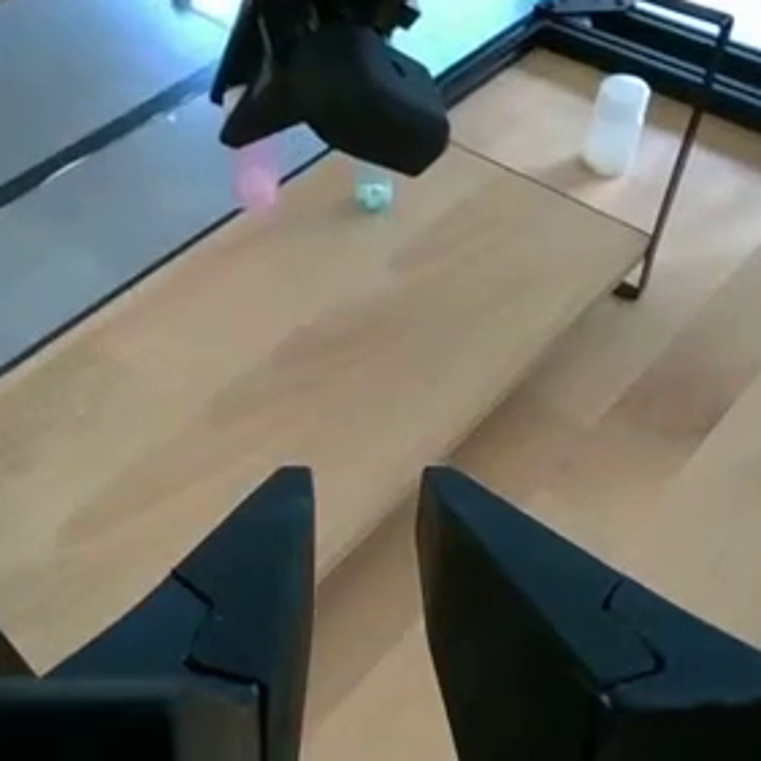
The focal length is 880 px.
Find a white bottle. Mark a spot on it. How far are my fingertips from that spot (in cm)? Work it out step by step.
Where the fingertips would meet: at (362, 521), depth ≈ 11.0 cm
White bottle: at (618, 106), depth ≈ 58.3 cm
Ahead = object depth − fingertip depth = 58.3 − 11.0 = 47.3 cm
Right of the fingertips ≈ 21.5 cm
Down from the fingertips ≈ -19.3 cm
Straight-line distance = √(ahead² + right² + down²) = √(47.3² + 21.5² + (-19.3)²) = 55.4 cm
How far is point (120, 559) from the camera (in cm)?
38.6
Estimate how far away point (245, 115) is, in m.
0.40
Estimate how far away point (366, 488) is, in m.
0.40
